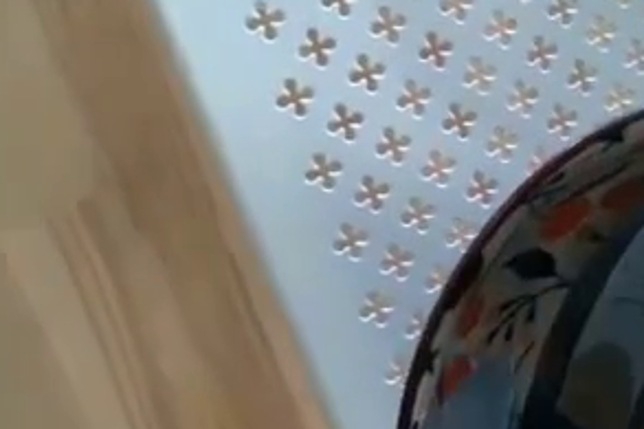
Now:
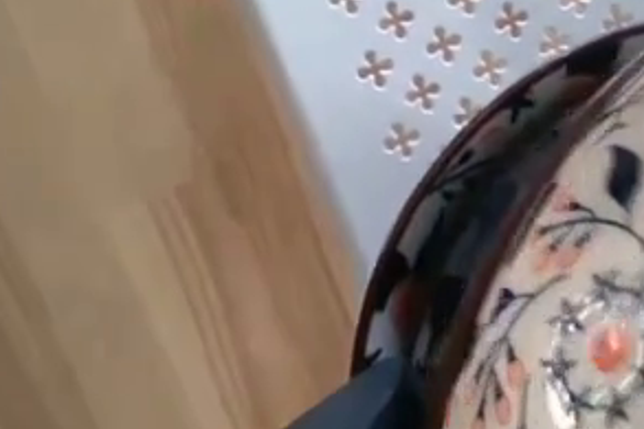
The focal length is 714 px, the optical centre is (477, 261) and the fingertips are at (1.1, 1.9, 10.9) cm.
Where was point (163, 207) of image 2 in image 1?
[64, 225]
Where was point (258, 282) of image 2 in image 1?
[165, 294]
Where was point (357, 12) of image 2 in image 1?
[276, 42]
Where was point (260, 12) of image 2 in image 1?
[166, 35]
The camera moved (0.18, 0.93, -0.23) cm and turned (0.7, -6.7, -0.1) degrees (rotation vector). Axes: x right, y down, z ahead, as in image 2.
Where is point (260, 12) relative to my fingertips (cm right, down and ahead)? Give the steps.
Match in image 1: (166, 35)
Lens distortion: small
With the camera's turn undone = (166, 35) rotated by (-0.7, 6.7, 0.1) degrees = (262, 53)
Shift in y = 53 − 12 = 41 px
Pixels from centre = 53 − 261 = -208 px
Depth = (focal length × move down − pixels from centre × move ahead) ÷ shift = (714 × 0.93 − (-208) × (-0.23)) ÷ 41 = (664.02 − 47.84) ÷ 41 = 616.18 ÷ 41 = 15.0 cm
Right of the camera = (x − centre x) × depth ÷ focal length = (260 − 477) × 15.0 ÷ 714 = -4.6 cm
Down from the camera = (y − centre y) × depth ÷ focal length = (12 − 261) × 15.0 ÷ 714 = -5.2 cm
Offset = (right, down, depth) − fingertips = (-4.6, -5.2, 15.0) − (1.1, 1.9, 10.9) = (-5.7, -7.1, 4.1) cm
Is that point where the fingertips would close? no
